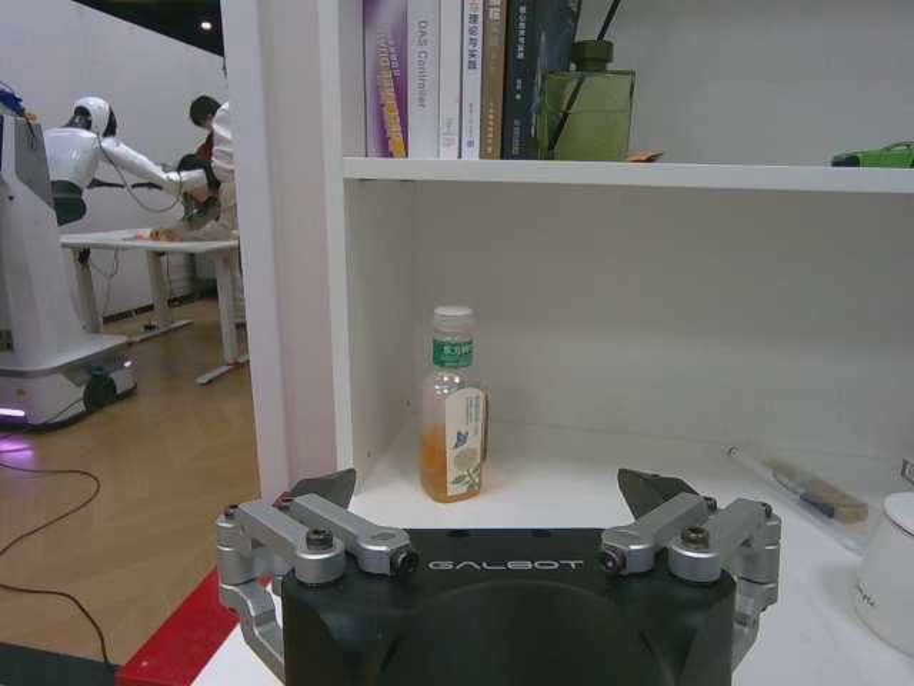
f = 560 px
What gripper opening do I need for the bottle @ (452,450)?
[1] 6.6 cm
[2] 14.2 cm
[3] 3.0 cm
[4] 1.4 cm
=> [1] 6.6 cm
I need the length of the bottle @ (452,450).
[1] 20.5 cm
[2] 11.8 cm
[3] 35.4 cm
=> [1] 20.5 cm
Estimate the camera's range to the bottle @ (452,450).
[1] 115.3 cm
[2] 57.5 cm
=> [2] 57.5 cm
